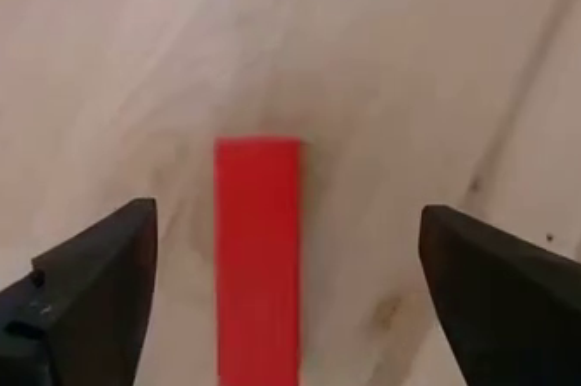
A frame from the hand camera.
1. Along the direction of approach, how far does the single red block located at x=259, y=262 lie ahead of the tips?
about 7.6 centimetres
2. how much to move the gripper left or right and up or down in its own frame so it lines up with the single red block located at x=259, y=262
left: 0.6 centimetres and down: 5.4 centimetres
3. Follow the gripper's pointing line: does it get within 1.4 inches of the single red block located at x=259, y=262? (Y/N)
N
